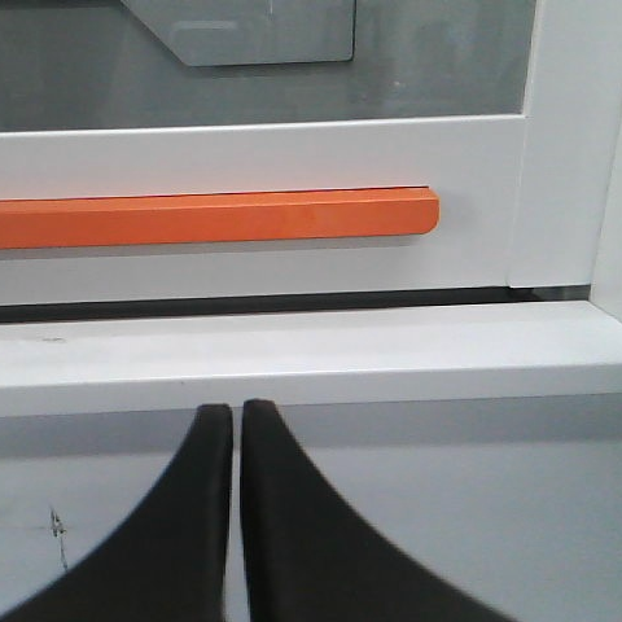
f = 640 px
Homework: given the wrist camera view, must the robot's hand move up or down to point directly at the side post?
Up.

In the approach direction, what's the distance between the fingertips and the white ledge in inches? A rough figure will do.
9 inches.

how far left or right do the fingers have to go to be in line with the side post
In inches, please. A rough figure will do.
Right: 8 inches.

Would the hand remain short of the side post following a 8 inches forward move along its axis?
Yes.

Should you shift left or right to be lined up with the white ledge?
Left.

